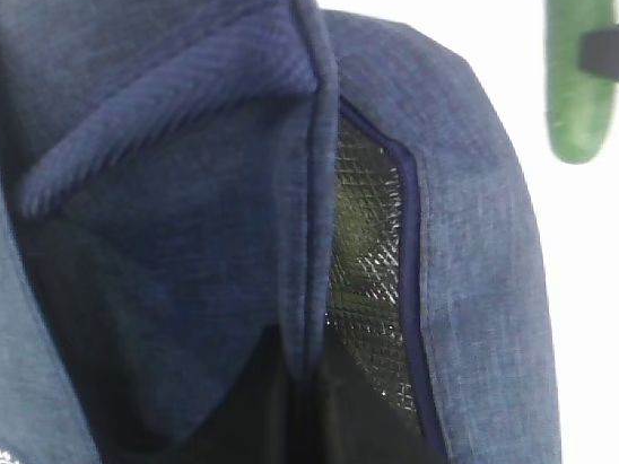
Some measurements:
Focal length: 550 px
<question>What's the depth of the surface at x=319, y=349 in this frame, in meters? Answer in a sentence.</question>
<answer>The surface at x=319, y=349 appears at a camera distance of 0.102 meters.</answer>
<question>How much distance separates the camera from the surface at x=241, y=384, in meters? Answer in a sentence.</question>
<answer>The photo places the surface at x=241, y=384 at a depth of 0.091 meters.</answer>
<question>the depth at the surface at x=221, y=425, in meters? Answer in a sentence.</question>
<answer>The photo places the surface at x=221, y=425 at a depth of 0.080 meters.</answer>
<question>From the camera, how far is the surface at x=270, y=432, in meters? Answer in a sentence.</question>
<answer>The estimated depth of the surface at x=270, y=432 from the camera is 0.078 meters.</answer>
